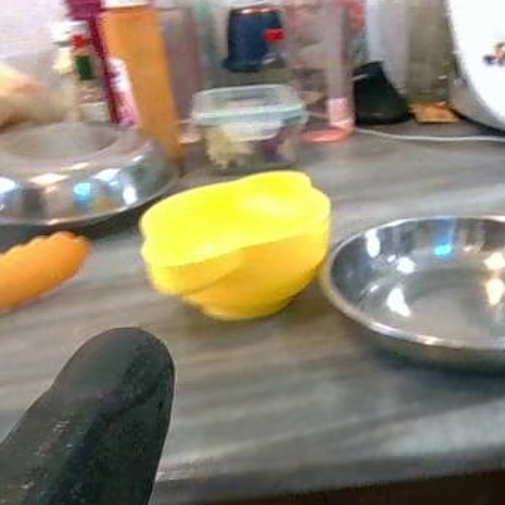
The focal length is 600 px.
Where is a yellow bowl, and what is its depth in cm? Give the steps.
Location: (240, 243)
Endpoints: (147, 270), (331, 229)
Size in pixels = sqrt((331 - 147)^2 + (270 - 229)^2) = 189 px
Physical size ≈ 10.3 cm
Depth = focal length * physical size / size in pixels = 600 * 10.3 / 189 = 32.7 cm
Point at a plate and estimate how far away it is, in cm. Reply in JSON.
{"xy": [481, 291], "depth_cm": 35.3}
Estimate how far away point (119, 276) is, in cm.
40.8
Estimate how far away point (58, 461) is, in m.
0.064
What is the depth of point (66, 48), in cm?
63.2
